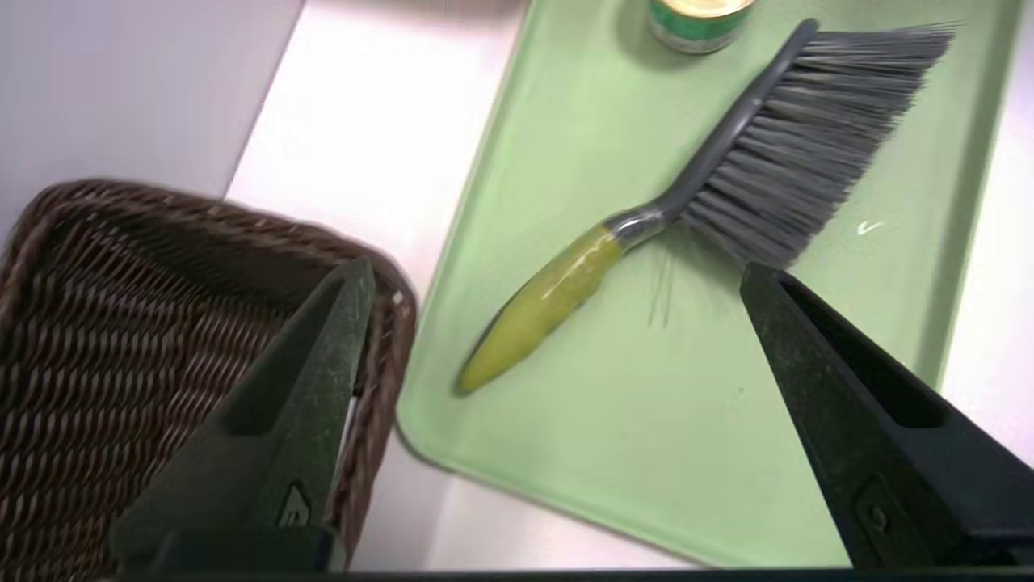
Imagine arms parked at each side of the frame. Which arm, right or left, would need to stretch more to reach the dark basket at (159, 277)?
Right.
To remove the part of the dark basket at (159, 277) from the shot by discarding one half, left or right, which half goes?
Left.
